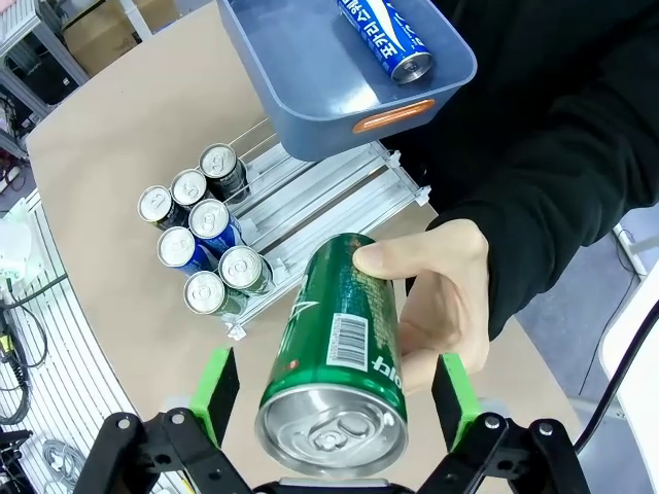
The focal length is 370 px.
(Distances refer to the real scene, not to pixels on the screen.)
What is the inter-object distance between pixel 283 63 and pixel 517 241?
11.72 inches

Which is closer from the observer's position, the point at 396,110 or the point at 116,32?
the point at 396,110

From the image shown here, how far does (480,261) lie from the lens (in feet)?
0.65

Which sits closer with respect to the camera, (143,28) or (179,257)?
(179,257)

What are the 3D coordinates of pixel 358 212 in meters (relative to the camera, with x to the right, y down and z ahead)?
(0.049, -0.070, 0.583)

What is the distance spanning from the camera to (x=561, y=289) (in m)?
1.48

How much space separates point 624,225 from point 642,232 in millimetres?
153

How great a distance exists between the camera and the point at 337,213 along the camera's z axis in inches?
22.94

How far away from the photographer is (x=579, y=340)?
1434 millimetres

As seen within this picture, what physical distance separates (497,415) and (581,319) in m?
1.80

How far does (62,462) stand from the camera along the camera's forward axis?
1.988ft

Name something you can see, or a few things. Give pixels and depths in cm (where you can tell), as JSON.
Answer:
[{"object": "blue tub", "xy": [310, 114]}, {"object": "white dispenser", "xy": [330, 197], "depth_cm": 58.8}, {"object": "green Chilsung can", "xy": [340, 360], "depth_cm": 11.0}]

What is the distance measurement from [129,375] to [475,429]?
60.3 centimetres

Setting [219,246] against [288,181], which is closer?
[219,246]

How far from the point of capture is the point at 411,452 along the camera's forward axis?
0.51 metres

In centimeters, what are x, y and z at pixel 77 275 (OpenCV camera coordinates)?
(-45.9, 3.4, 57.3)

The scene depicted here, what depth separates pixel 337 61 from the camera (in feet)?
1.21

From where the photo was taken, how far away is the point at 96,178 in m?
0.61
